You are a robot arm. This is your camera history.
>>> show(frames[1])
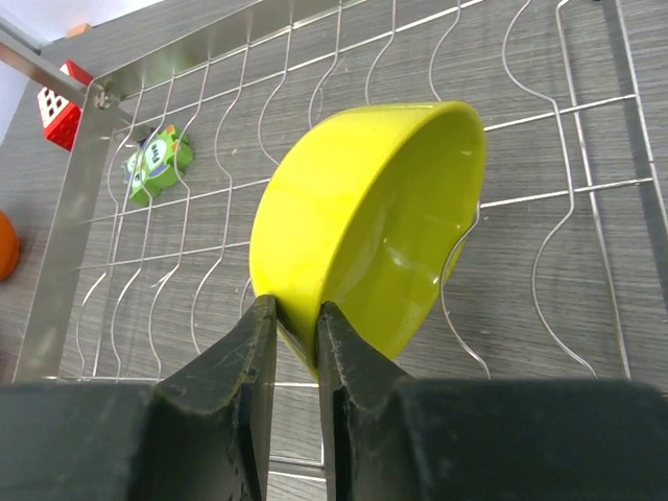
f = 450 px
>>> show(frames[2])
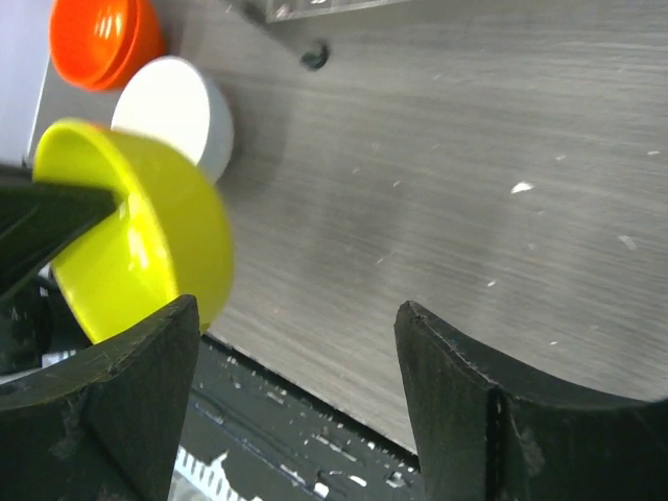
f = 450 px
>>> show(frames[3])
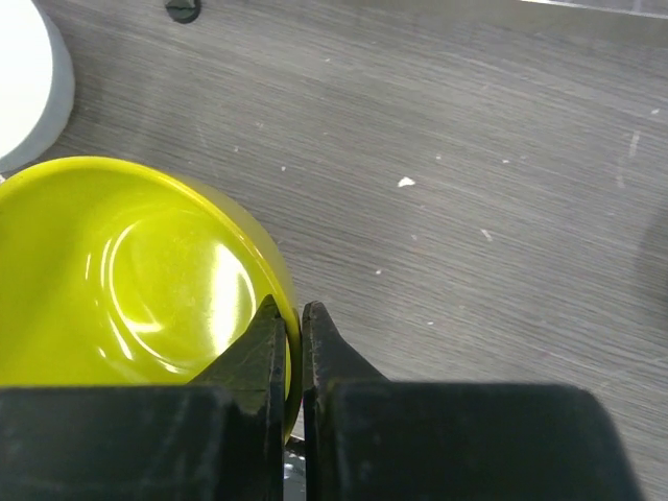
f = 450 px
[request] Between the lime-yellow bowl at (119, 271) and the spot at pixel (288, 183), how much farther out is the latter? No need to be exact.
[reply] About 14 cm
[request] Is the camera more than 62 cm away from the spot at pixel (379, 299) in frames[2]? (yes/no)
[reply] No
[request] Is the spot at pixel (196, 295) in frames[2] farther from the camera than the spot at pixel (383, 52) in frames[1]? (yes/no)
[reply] No
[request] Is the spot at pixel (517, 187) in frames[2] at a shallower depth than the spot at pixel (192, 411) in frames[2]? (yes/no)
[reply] Yes
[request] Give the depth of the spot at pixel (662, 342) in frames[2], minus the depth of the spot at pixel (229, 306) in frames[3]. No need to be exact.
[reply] 9 cm
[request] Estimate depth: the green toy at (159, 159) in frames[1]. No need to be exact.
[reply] About 39 cm
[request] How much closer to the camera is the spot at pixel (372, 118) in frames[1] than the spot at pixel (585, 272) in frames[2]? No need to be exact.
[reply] 13 cm
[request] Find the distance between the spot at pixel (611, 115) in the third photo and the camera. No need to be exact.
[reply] About 31 cm
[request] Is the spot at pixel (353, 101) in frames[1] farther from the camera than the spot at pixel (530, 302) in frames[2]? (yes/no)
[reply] Yes
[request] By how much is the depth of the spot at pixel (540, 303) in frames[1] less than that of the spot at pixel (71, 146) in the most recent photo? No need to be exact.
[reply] 7 cm
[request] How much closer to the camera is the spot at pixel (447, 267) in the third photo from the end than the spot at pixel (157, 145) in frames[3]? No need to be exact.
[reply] 9 cm
